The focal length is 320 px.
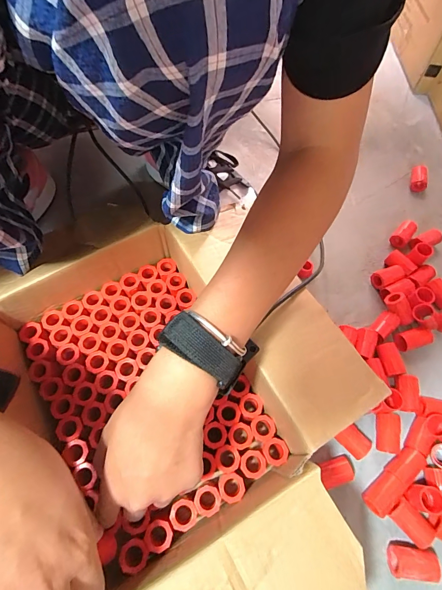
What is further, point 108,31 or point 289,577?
point 289,577

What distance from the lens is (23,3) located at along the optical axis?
15.2cm

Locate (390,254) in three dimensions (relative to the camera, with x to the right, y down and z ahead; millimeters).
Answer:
(244, -58, 463)

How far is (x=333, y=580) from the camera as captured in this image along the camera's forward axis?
0.222 meters

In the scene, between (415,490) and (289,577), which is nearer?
(289,577)

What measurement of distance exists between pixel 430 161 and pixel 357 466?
0.537 meters

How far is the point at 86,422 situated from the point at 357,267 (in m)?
0.404

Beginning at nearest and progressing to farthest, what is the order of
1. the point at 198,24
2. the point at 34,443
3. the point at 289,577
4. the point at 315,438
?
the point at 198,24 → the point at 34,443 → the point at 289,577 → the point at 315,438

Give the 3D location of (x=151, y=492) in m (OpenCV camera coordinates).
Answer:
(-0.050, 0.141, 0.230)

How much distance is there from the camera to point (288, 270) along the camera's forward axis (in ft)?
0.797

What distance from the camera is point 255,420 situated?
328 millimetres

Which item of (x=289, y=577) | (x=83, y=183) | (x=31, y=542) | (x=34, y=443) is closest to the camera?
(x=31, y=542)

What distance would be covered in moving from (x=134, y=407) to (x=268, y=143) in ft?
1.729

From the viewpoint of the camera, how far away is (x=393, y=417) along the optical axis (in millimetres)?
352

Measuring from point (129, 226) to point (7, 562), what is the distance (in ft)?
0.962

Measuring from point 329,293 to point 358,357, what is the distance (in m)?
0.144

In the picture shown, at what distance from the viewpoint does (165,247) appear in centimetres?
40.1

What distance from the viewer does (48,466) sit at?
201 mm

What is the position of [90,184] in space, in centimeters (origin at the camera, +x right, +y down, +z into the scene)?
(-20.6, -17.4, 50.8)

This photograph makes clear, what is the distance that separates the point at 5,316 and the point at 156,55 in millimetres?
304

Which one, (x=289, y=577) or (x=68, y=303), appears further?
(x=68, y=303)

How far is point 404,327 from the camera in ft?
1.416

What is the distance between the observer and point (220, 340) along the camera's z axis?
0.221 meters
